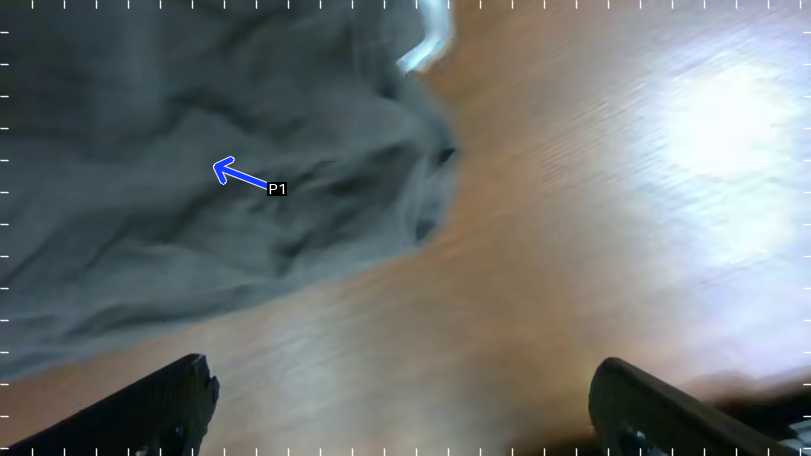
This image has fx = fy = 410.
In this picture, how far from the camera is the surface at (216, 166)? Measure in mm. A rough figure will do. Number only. 202
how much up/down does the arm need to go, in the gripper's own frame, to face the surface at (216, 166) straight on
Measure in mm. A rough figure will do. up 14
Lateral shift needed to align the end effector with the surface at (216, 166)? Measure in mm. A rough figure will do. left 92
